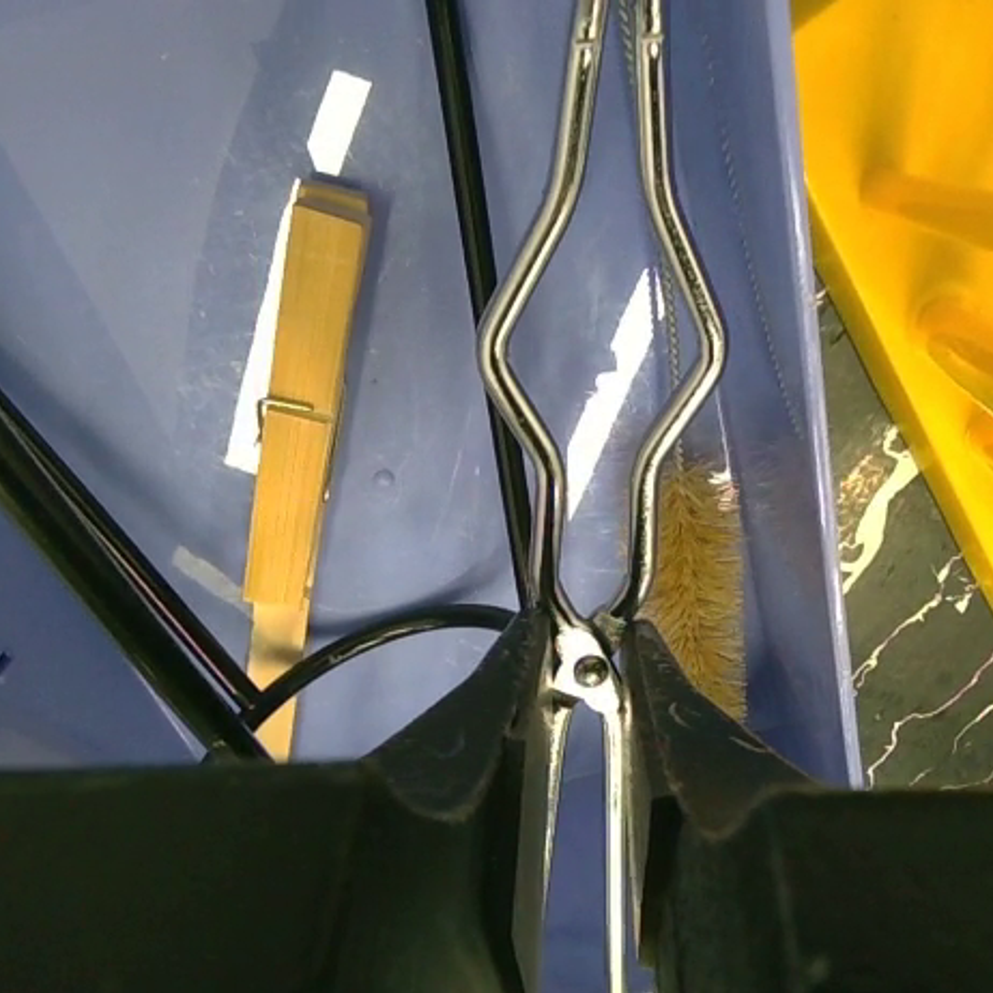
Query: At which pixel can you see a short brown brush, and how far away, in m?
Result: 699,592, 0.200 m
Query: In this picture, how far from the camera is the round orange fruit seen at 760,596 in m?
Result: No round orange fruit visible.
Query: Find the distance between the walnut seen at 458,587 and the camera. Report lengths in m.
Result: Not in frame.
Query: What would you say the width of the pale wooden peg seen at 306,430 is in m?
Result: ~0.016 m.
